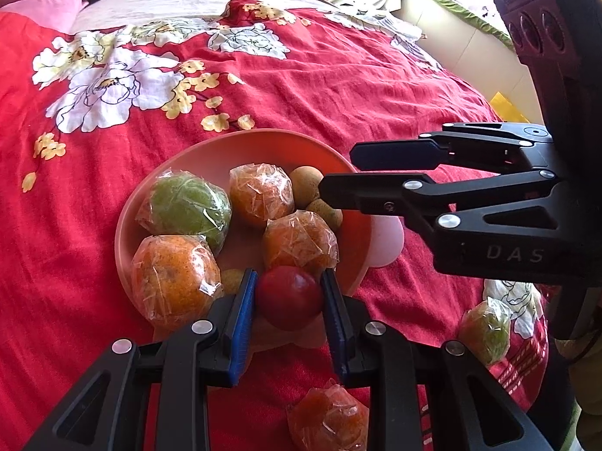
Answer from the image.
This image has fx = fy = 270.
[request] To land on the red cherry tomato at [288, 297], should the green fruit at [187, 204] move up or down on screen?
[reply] down
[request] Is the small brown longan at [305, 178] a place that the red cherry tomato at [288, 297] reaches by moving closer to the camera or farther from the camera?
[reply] farther
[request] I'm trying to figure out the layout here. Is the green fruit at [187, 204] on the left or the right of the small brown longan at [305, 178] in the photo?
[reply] left
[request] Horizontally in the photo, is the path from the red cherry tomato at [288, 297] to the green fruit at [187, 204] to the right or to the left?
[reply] left
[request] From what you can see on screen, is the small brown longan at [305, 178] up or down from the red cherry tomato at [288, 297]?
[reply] up
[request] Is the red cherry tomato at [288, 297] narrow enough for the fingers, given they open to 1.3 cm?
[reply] nope
